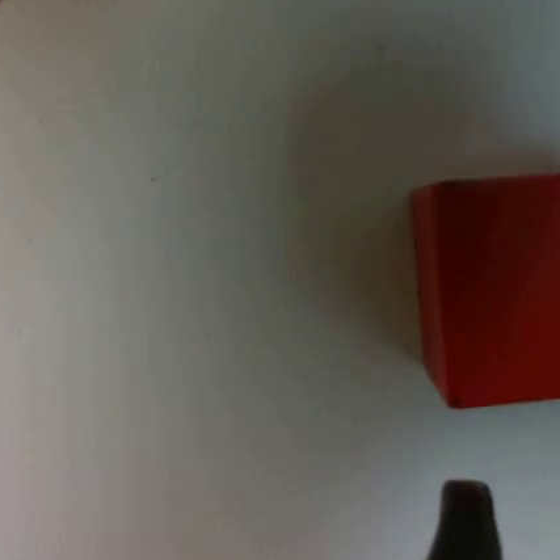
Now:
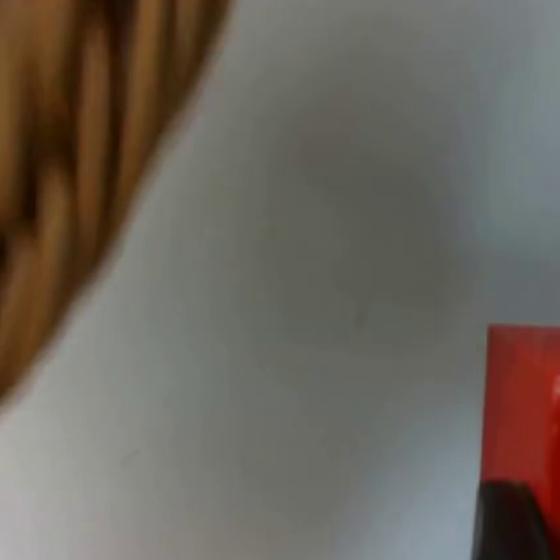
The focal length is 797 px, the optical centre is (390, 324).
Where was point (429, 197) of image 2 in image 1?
out of view
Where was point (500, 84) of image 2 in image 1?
out of view
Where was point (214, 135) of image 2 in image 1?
out of view
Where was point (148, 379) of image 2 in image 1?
[174, 112]
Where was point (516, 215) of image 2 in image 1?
out of view
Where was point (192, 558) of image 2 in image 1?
[219, 297]
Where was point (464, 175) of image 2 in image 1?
out of view
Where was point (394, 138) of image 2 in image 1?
out of view
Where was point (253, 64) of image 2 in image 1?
out of view
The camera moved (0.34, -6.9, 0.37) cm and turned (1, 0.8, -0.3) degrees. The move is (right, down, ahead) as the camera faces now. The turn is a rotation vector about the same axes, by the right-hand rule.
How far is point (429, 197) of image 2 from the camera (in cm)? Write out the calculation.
In image 1: out of view, so can't triangulate
Depth ≈ 21.1 cm
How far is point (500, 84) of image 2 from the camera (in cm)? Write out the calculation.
In image 1: out of view, so can't triangulate
Depth ≈ 20.7 cm
